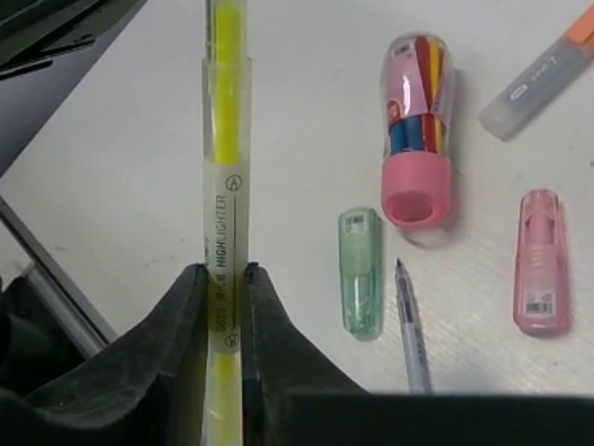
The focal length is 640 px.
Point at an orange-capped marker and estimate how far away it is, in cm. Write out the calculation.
Pixel: (559, 65)
Edge pixels: (545, 51), (573, 80)
Span in the image = √((573 - 545)² + (80 - 51)²) = 40 px
Physical span ≈ 2.5 cm
Depth = focal length × physical span / span in the image = 640 × 2.5 / 40 = 40.0 cm
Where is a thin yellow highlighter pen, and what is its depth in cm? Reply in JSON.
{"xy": [228, 126], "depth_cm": 12.9}
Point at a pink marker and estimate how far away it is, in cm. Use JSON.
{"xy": [541, 269], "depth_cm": 34.4}
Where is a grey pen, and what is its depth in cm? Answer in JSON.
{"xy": [410, 333], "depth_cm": 36.8}
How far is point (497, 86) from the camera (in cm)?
42.6
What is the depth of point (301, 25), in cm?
55.3
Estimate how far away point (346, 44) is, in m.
0.514
